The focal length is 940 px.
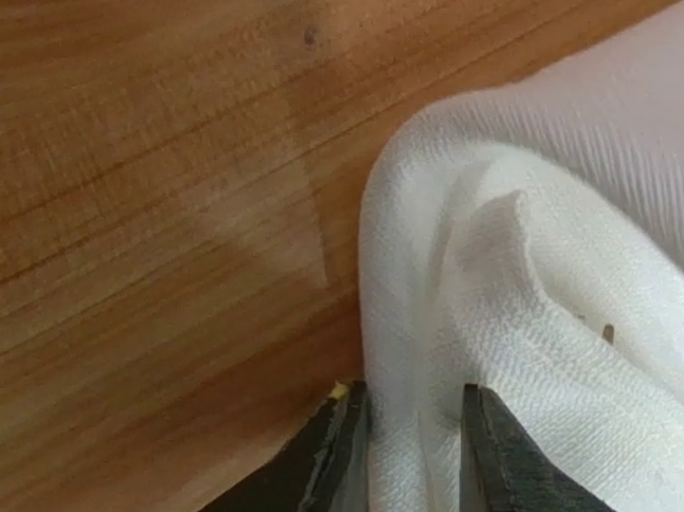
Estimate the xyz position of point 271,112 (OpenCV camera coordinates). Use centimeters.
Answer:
(-1.0, -2.0, 13.4)

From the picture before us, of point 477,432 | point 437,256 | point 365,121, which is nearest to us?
point 477,432

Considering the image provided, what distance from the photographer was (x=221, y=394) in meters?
0.141

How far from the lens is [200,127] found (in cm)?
12.9

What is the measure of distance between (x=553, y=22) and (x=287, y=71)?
0.162 feet

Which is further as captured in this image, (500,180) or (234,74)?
(500,180)

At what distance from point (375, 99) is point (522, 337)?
109 mm

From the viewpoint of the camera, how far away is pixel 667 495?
26.5 centimetres

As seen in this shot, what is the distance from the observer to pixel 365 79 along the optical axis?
5.51 inches

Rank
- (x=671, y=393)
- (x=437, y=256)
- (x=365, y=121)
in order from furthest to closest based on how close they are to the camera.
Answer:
1. (x=671, y=393)
2. (x=437, y=256)
3. (x=365, y=121)

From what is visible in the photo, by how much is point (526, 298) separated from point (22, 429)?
136 mm

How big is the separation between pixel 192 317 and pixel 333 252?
24 mm

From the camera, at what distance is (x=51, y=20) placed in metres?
0.117

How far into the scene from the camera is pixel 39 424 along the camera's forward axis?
12.9 cm

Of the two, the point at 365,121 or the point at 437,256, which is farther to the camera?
the point at 437,256

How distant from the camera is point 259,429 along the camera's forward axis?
146mm

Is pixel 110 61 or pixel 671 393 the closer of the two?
pixel 110 61

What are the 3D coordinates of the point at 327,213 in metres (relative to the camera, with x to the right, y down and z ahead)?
(-0.002, -0.006, 0.143)

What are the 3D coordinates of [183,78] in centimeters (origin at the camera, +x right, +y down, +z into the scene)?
(-2.1, -2.3, 12.7)

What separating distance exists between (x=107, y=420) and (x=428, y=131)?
0.064 m

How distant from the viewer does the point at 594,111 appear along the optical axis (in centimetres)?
22.8

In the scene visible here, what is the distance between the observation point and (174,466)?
140 mm

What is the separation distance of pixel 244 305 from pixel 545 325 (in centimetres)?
11.6
